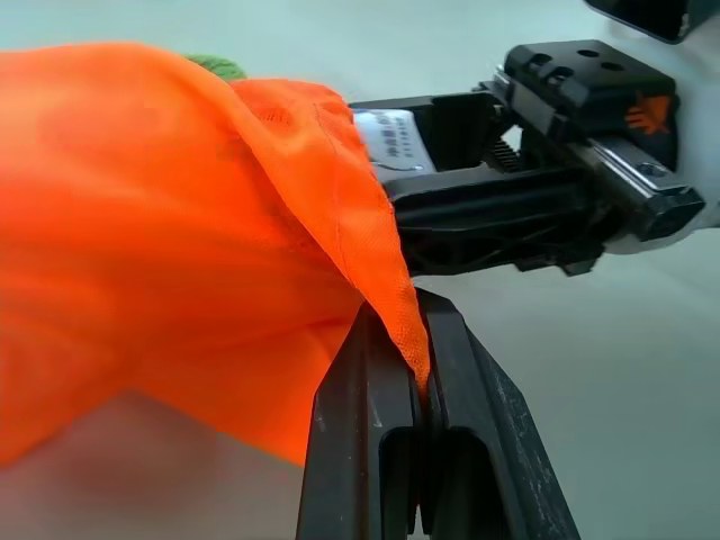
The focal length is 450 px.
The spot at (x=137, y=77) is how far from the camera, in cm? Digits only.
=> 9
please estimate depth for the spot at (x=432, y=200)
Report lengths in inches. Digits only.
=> 4
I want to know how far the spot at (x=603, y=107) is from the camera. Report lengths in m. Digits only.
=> 0.11
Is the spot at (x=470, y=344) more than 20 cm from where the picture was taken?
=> No.
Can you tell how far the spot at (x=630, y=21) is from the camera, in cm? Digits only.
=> 12
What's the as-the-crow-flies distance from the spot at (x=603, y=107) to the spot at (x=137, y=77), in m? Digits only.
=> 0.11
